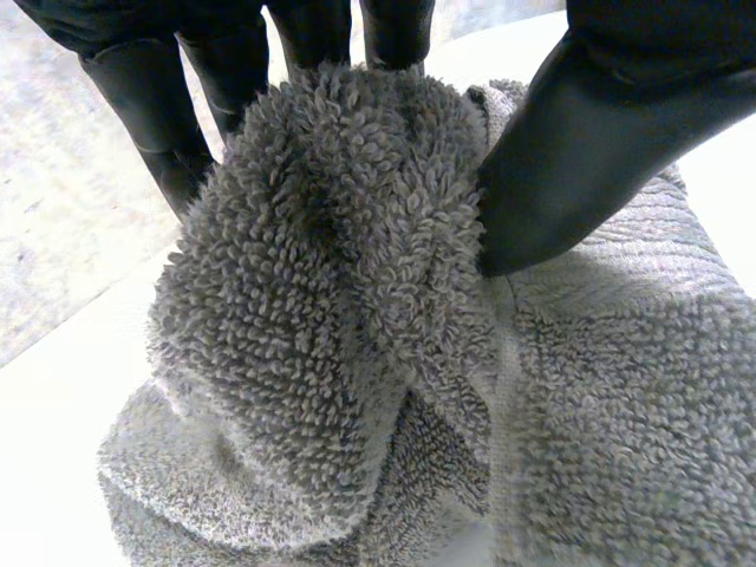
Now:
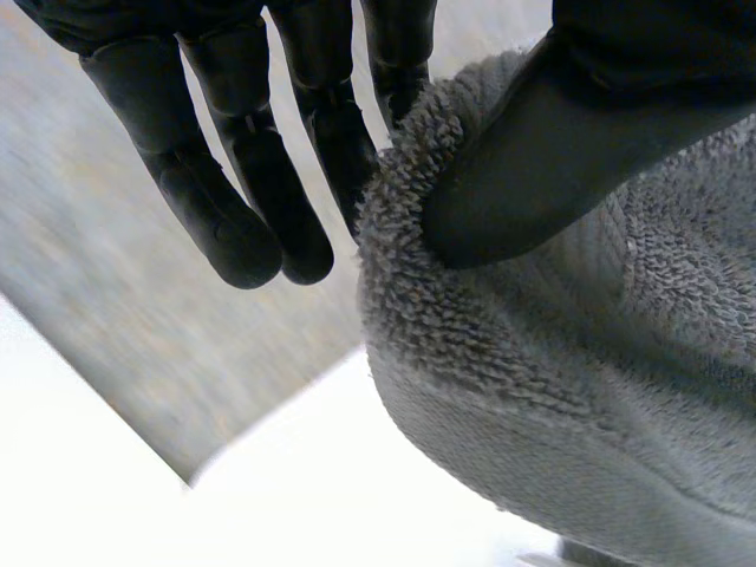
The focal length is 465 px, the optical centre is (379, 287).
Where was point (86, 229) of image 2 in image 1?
out of view
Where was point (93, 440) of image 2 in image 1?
out of view
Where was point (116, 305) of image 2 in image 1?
out of view
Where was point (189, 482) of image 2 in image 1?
out of view
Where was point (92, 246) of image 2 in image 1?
out of view
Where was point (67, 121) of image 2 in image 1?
out of view
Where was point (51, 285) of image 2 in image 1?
out of view
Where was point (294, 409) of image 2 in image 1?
out of view
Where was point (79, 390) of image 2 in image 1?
out of view
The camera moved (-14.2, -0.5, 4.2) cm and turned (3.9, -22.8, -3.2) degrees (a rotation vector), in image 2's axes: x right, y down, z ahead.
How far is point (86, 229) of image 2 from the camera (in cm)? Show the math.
Match in image 1: out of view, so can't triangulate
Estimated depth: about 59.3 cm
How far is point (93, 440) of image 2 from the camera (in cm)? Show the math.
Match in image 1: out of view, so can't triangulate
Estimated depth: about 56.2 cm
